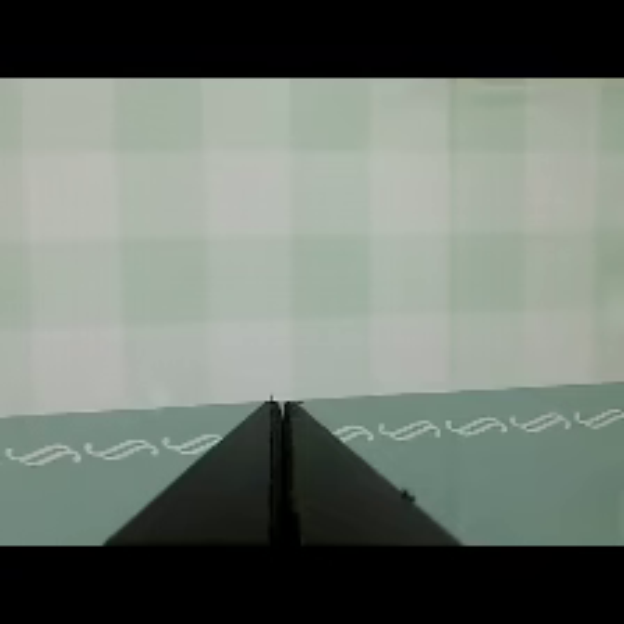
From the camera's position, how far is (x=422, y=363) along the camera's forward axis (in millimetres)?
329

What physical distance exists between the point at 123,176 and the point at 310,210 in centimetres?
8.6

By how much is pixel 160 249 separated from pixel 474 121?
161 mm

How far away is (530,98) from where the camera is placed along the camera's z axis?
12.67 inches

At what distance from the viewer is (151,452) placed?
312mm

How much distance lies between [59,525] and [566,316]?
26.6 centimetres

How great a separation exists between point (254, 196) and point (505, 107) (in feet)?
0.421

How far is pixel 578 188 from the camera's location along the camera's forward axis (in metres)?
0.331

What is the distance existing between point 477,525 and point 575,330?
4.37 inches

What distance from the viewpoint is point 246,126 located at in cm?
30.4

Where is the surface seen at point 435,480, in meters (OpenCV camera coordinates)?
(0.073, 0.079, 0.335)

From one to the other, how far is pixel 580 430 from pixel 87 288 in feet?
0.838

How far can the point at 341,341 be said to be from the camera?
1.055ft

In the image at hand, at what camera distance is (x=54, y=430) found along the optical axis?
0.304m

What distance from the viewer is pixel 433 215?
0.322 metres

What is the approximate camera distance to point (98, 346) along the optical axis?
0.305 metres

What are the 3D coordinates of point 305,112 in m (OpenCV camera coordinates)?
(0.007, -0.097, 0.307)

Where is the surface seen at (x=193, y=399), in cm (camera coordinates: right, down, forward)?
(-4.5, 3.6, 31.3)
